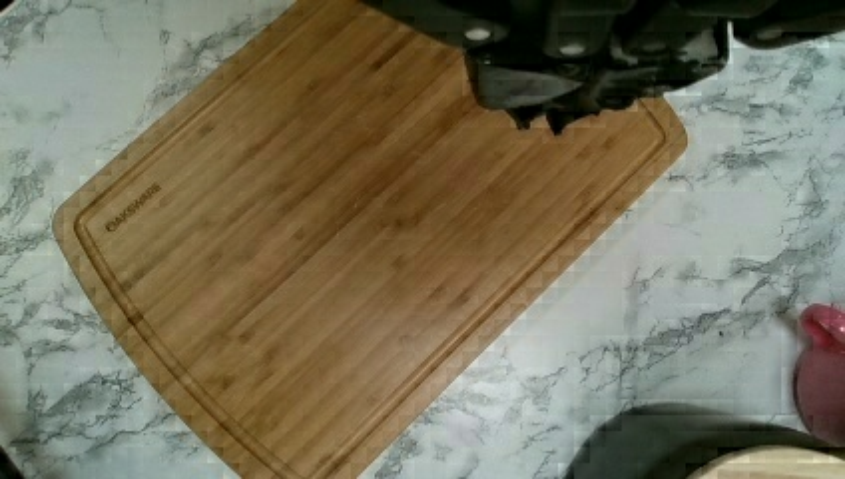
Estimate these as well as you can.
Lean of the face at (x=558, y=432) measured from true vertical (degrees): 90 degrees
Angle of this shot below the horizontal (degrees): 81 degrees
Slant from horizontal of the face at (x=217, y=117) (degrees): 6 degrees
